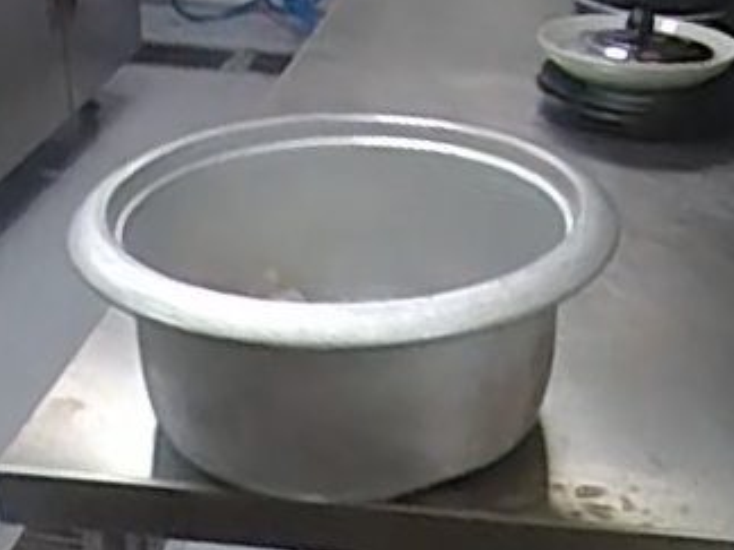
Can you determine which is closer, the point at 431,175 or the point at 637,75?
the point at 431,175

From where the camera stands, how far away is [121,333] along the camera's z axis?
2.688ft

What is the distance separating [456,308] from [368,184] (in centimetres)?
26.5

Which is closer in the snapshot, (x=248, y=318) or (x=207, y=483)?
(x=248, y=318)

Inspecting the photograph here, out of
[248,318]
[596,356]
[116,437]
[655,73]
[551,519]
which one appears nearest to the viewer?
[248,318]

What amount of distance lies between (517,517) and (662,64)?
0.683 m

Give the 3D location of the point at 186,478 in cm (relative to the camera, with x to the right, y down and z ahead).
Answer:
(-9.9, 11.2, 74.9)

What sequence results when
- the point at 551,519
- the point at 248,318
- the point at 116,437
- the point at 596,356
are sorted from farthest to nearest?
1. the point at 596,356
2. the point at 116,437
3. the point at 551,519
4. the point at 248,318

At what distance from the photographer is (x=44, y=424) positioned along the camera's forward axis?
32.95 inches

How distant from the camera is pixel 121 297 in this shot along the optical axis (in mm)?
676

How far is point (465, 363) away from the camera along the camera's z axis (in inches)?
25.63

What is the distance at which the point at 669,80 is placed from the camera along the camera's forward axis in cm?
128.8

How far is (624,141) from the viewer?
129.1 cm

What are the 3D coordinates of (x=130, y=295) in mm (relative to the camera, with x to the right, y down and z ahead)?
(-117, 10, 672)

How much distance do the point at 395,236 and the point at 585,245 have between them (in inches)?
9.82

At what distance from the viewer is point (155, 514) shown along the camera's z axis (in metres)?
0.766

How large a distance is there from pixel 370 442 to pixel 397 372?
70mm

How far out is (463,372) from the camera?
2.153 feet

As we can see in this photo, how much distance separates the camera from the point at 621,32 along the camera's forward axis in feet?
4.803

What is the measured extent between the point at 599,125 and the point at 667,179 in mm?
130

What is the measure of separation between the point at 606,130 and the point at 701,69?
0.114m

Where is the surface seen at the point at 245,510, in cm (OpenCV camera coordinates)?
(-6.6, 12.9, 74.4)
